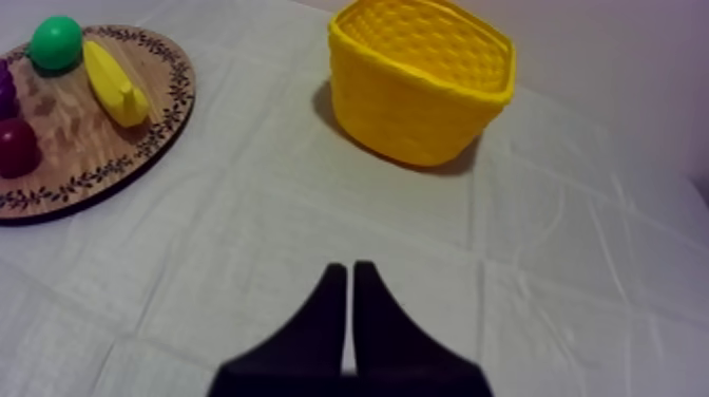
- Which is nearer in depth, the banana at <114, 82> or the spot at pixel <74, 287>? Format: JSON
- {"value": "spot at pixel <74, 287>"}
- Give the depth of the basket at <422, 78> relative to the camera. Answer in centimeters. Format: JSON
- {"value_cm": 31.3}
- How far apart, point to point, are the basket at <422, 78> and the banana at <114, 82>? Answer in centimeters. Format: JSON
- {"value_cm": 26.5}
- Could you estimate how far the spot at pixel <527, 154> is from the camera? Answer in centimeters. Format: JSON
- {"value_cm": 48.4}
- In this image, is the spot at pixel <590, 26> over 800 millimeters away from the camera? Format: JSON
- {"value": false}
